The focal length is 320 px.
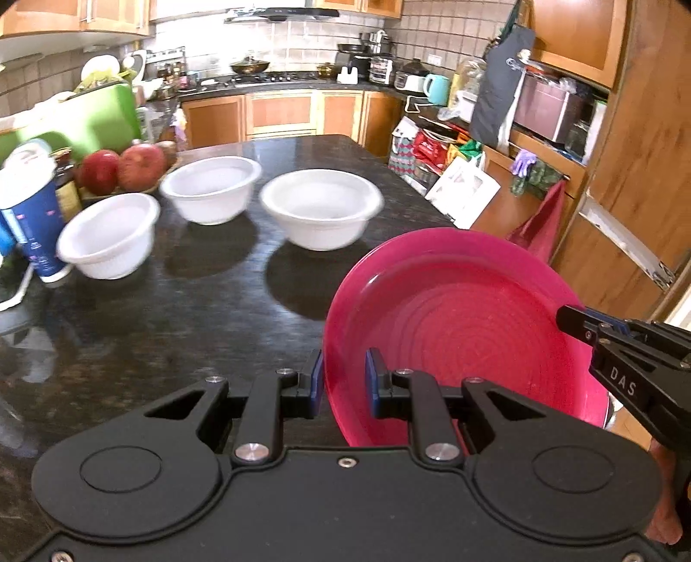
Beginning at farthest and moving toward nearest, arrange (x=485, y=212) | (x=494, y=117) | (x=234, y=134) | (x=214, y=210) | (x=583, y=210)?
(x=234, y=134) → (x=485, y=212) → (x=494, y=117) → (x=583, y=210) → (x=214, y=210)

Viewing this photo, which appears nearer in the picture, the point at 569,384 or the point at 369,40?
the point at 569,384

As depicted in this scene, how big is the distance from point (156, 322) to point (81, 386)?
100mm

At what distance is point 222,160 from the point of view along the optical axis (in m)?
0.410

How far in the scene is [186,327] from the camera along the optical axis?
0.264 m

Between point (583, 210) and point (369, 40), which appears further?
point (369, 40)

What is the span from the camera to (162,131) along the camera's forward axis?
4.070 feet

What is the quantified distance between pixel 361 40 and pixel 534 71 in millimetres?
2119

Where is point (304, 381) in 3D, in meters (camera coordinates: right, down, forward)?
(-0.015, 0.033, 0.103)

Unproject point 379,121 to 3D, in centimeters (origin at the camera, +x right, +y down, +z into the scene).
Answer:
(28.0, -148.9, 271.9)

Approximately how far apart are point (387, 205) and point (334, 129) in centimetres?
251.5

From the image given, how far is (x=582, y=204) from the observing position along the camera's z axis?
1.151 metres

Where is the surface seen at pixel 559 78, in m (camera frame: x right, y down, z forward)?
(1.026, -0.995, 1.080)

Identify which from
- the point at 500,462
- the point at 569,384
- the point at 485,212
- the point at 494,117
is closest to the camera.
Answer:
the point at 500,462

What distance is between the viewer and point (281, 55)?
2486mm

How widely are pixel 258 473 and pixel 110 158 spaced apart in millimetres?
555

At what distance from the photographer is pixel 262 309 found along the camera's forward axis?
0.956ft

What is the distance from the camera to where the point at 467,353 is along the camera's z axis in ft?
0.581

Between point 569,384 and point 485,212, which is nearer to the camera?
point 569,384

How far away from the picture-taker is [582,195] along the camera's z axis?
3.711 ft

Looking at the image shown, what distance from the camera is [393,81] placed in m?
2.373

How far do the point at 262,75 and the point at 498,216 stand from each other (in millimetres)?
2265

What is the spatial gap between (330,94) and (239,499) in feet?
9.325
